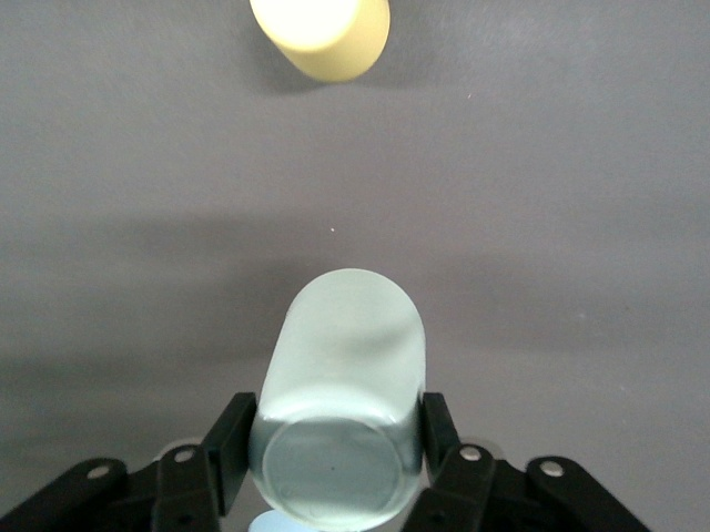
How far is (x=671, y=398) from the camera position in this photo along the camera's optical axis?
385 millimetres

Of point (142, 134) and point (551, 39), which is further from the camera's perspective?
point (142, 134)

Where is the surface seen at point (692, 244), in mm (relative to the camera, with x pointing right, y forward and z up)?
(265, 336, 18)

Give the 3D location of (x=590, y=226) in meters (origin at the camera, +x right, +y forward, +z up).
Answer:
(0.181, 0.332, 0.032)

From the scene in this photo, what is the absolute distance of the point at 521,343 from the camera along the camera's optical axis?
368mm

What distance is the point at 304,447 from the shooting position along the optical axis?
121 millimetres

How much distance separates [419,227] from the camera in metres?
0.34

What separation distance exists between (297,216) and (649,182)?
10.53 inches

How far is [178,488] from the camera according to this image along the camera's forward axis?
0.10m

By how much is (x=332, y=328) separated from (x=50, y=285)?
0.32 metres

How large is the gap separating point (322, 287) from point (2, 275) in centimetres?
33.1

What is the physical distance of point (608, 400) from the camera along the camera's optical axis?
38.7cm

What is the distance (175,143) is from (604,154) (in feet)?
1.04

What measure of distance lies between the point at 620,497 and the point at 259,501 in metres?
0.36

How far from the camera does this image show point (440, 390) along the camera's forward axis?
385 mm

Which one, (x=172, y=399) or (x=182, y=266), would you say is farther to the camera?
(x=172, y=399)

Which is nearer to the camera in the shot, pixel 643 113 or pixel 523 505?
pixel 523 505

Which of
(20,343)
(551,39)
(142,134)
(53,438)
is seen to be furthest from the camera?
(53,438)

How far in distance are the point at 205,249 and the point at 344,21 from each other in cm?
20.5

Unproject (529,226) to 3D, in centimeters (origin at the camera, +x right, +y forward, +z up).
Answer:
(13.4, 33.3, 3.2)

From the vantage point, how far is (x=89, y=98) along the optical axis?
0.30 m

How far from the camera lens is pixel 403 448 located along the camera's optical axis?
12.1cm

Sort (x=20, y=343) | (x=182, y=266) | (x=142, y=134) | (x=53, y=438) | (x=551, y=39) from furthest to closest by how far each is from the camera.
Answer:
(x=53, y=438), (x=20, y=343), (x=182, y=266), (x=142, y=134), (x=551, y=39)
